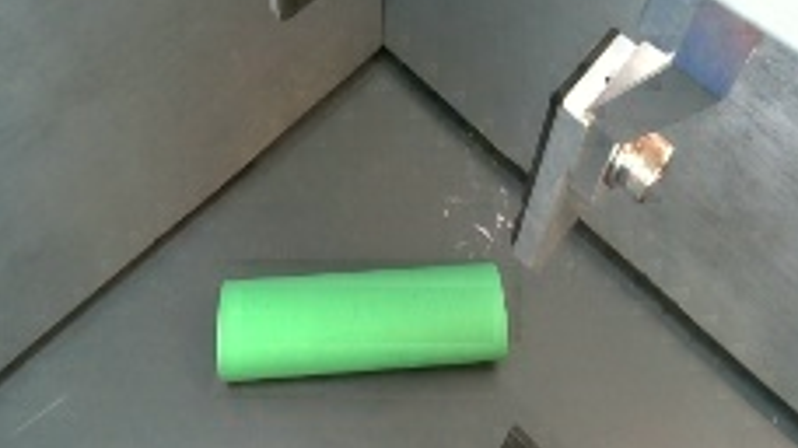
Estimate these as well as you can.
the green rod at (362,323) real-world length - 14.8 cm
